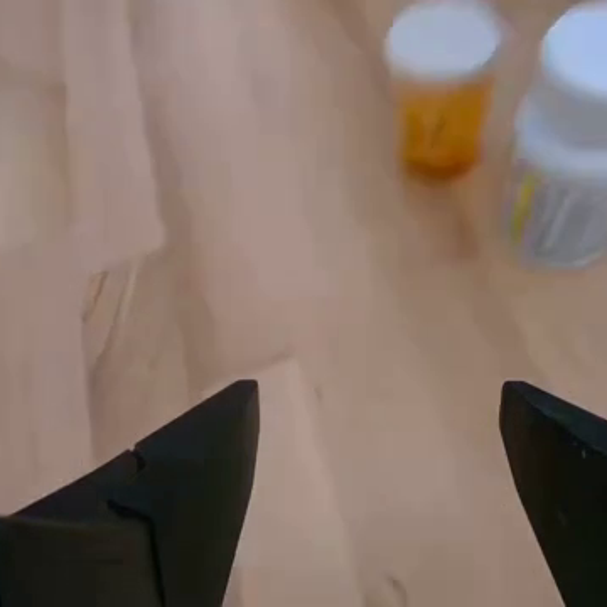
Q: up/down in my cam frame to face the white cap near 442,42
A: Up
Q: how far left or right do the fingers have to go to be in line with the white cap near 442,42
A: Right: 3.1 centimetres
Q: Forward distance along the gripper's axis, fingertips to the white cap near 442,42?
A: 14.0 centimetres
